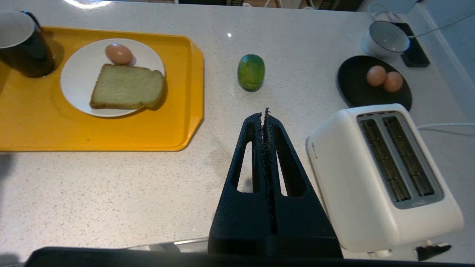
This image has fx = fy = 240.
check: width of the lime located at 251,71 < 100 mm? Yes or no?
Yes
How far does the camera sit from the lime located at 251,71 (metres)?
0.51 m
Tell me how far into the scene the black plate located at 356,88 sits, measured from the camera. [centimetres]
61 cm
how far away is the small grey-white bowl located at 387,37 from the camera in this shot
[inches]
26 in
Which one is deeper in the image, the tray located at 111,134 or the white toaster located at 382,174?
The tray
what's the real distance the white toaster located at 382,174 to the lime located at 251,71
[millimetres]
316 mm
